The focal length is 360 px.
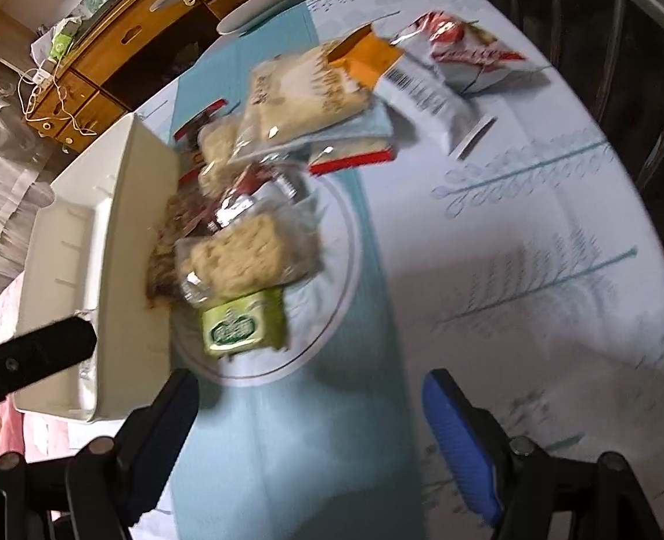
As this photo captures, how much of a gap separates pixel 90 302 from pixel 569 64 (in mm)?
759

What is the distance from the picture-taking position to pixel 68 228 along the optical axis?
420mm

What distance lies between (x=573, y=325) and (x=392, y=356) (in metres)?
0.122

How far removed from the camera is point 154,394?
264 millimetres

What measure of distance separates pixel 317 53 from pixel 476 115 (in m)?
0.157

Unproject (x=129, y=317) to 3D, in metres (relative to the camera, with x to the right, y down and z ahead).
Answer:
(-0.166, 0.039, 0.258)

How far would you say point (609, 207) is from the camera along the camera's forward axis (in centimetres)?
19.1

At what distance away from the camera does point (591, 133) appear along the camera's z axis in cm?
20.8

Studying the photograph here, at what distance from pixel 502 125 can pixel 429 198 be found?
88mm

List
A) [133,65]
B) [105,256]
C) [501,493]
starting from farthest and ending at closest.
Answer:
[133,65] > [105,256] > [501,493]

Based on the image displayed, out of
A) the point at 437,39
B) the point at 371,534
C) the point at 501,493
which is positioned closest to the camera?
the point at 501,493

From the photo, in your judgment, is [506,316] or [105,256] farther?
[105,256]

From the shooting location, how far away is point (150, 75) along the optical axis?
1243 millimetres

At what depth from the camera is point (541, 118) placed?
0.228 meters

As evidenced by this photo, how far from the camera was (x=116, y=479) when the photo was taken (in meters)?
0.059

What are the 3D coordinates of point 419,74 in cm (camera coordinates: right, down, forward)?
(6.7, -14.6, 23.2)

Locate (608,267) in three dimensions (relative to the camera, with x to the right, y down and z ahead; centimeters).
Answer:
(18.3, -0.3, 18.3)

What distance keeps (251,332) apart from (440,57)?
9.39 inches

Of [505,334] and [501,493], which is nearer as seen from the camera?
[501,493]

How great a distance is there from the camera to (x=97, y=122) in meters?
1.066

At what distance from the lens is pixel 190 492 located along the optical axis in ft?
0.826

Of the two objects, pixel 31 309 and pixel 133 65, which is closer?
pixel 31 309

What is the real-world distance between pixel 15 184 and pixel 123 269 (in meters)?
1.439
